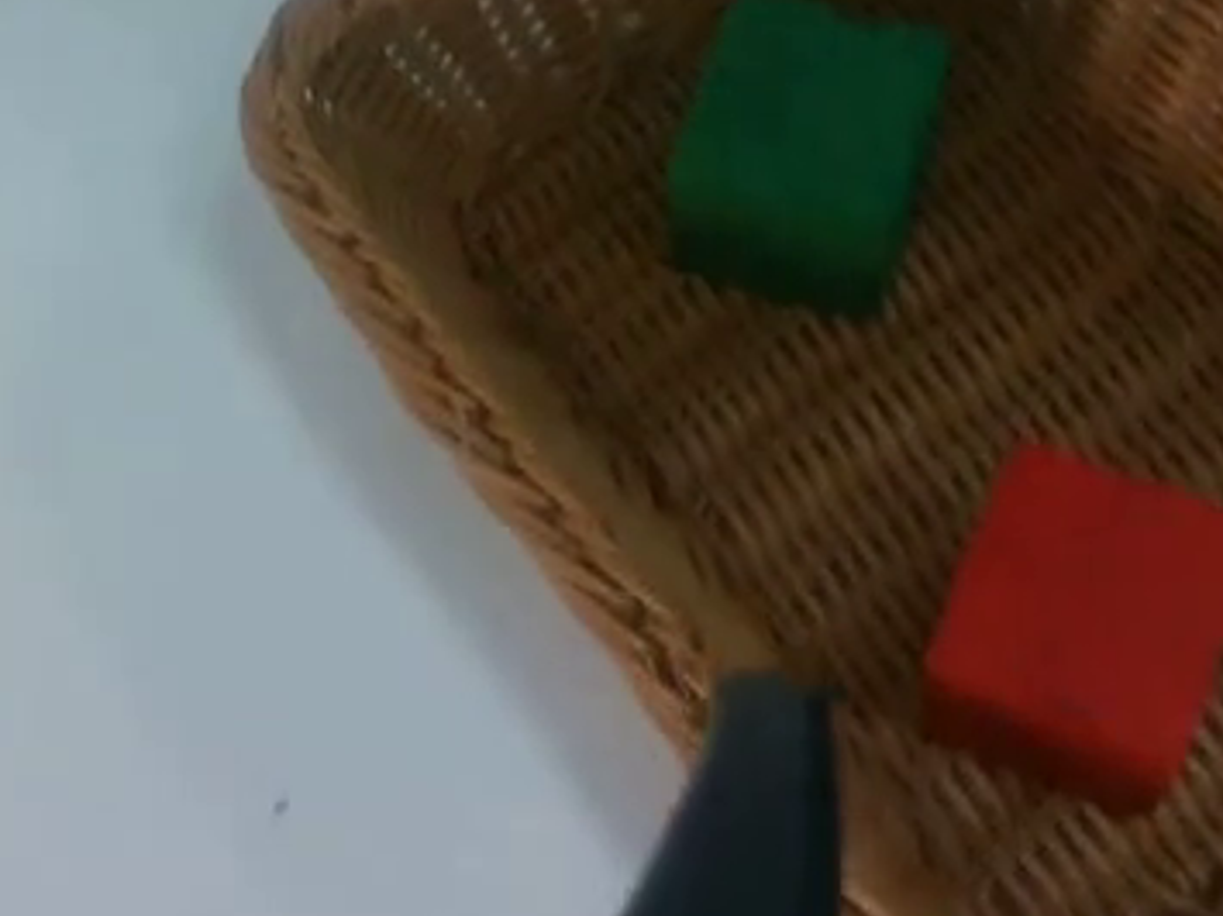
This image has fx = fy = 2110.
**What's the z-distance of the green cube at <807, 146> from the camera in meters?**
0.438

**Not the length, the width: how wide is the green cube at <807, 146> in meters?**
0.052

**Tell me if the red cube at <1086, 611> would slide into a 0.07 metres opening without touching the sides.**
yes

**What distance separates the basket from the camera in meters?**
0.433

